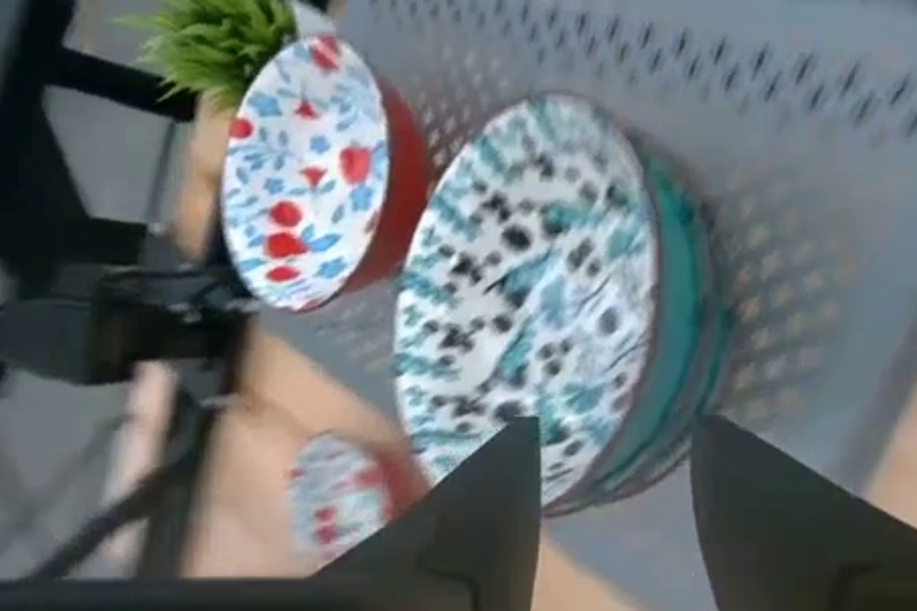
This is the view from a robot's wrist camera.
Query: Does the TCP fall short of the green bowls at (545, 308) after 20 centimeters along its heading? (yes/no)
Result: No.
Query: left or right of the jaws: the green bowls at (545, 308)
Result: Left.
